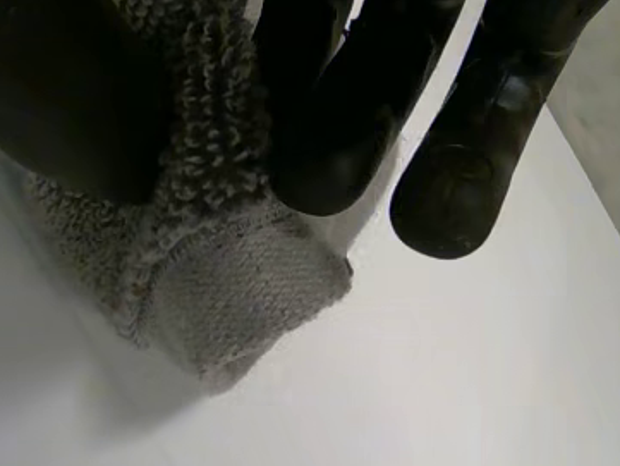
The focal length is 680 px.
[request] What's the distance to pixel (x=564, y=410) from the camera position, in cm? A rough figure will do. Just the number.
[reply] 36
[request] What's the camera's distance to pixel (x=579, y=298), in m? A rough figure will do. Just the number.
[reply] 0.45
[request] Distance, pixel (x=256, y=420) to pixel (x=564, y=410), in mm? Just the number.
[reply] 237
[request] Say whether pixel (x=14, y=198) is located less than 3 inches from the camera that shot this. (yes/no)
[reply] no
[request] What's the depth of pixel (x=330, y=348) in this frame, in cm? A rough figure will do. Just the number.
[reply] 21
